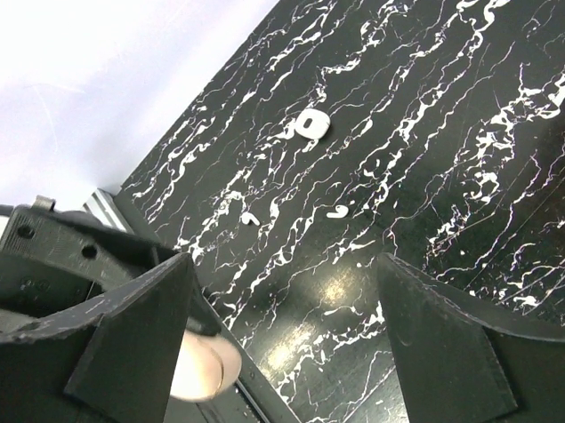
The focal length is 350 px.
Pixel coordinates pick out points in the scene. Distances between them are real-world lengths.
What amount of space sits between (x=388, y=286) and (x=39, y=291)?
193 millimetres

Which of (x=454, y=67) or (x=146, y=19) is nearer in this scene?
(x=454, y=67)

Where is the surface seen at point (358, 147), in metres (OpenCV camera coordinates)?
(0.113, -0.095, 0.520)

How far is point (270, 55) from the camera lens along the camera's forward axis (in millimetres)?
659

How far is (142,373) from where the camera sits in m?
0.098

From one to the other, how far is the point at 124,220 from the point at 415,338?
67.3 cm

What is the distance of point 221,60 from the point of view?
2.328 feet

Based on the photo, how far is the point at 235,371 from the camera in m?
0.169

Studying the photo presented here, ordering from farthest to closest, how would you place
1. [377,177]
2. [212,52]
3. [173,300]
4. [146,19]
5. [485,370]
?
[212,52]
[146,19]
[377,177]
[173,300]
[485,370]

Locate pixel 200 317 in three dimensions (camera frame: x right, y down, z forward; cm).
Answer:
(-4.2, 5.4, 17.7)

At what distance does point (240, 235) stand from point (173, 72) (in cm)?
37.4

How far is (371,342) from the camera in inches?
16.73

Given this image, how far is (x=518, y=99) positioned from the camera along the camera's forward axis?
17.61 inches

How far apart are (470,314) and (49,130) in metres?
0.715

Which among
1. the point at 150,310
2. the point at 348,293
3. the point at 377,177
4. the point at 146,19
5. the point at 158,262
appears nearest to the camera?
the point at 150,310

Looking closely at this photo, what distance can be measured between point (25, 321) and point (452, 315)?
0.205m

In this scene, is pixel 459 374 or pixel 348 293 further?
pixel 348 293

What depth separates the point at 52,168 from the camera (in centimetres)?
65.2

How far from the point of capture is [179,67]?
2.275 ft

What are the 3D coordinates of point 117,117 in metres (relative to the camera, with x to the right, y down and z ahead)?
(-0.319, -0.181, 0.672)

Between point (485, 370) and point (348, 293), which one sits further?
point (348, 293)

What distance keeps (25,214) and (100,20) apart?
1.699ft

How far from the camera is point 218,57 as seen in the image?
71.3cm
